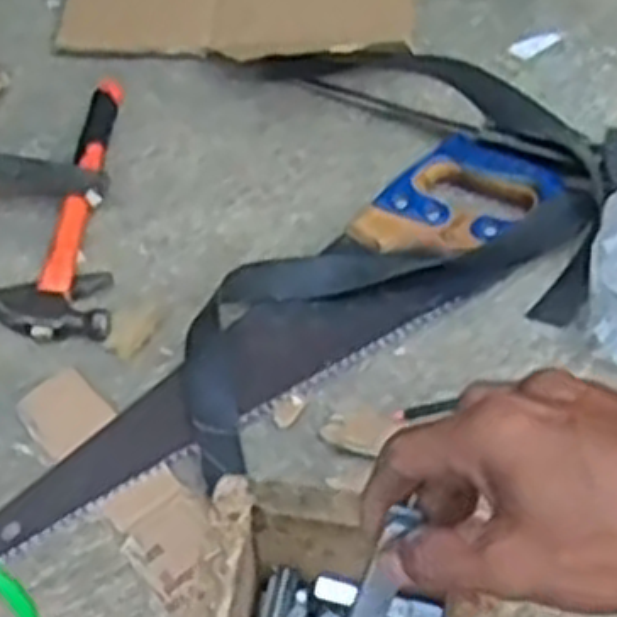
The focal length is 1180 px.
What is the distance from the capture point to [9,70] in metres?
0.992

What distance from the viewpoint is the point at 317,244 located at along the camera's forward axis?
0.902 meters

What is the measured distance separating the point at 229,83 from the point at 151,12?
0.129 m

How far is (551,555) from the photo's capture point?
0.391 m

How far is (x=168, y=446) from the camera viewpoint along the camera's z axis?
2.520 feet

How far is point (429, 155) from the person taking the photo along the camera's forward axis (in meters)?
0.915

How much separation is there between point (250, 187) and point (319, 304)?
134 millimetres

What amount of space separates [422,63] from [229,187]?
0.632ft

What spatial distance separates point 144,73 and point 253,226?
18.1 cm

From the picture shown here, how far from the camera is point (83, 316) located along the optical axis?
32.43 inches

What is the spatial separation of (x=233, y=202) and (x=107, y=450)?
0.790 ft

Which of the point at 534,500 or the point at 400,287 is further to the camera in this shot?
the point at 400,287

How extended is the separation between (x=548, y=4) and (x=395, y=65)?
0.160 metres

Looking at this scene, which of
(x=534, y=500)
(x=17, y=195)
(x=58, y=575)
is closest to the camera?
(x=534, y=500)

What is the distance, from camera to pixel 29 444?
77.4 centimetres

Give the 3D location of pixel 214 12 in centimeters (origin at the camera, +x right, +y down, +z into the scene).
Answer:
(-8.5, -26.2, 106.0)

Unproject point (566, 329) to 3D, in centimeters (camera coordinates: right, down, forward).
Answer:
(17.8, 1.5, 84.1)

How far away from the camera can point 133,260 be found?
0.877m

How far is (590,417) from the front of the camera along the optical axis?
40.4 cm

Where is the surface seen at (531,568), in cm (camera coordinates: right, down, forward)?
(7.3, 8.6, 39.5)

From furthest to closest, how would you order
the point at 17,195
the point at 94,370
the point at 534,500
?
the point at 17,195 → the point at 94,370 → the point at 534,500

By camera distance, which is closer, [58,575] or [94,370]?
[58,575]
